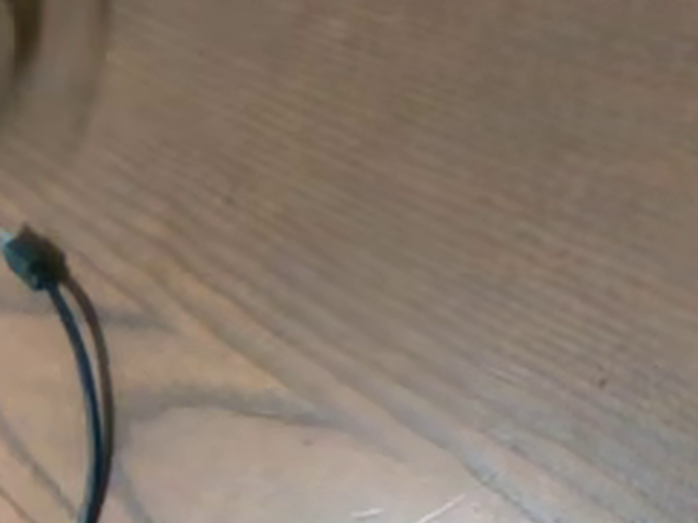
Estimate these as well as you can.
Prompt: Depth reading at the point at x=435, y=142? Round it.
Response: 0.32m

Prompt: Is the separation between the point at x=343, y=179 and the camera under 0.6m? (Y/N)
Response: Y

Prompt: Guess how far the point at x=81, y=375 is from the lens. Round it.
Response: 0.36m

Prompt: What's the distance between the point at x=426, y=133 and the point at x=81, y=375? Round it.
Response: 0.16m

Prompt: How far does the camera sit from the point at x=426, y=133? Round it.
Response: 0.32m

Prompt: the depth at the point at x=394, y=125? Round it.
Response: 0.33m

